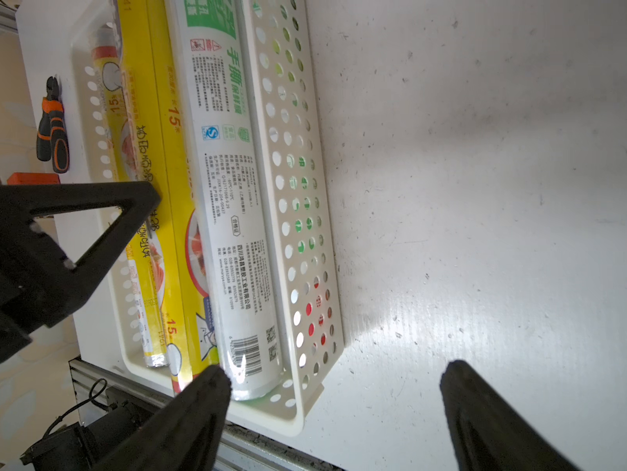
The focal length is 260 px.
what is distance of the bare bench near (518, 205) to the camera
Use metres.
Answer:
Maybe 0.165 m.
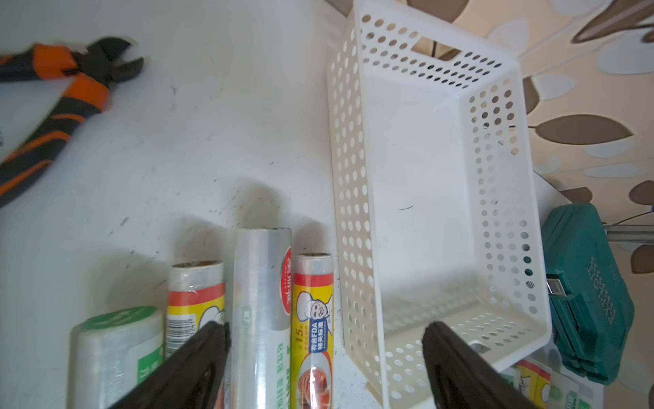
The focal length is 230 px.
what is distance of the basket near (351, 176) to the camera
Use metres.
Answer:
Maybe 0.219 m.
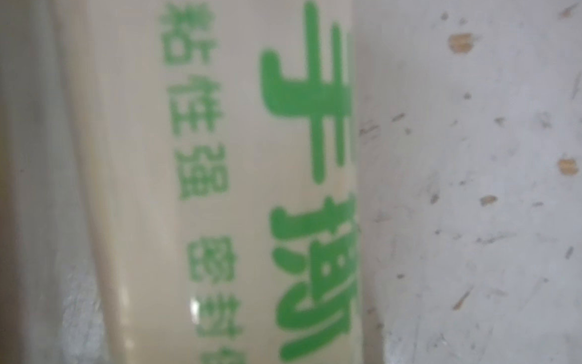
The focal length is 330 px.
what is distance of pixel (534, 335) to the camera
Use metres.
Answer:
Maybe 0.106 m.
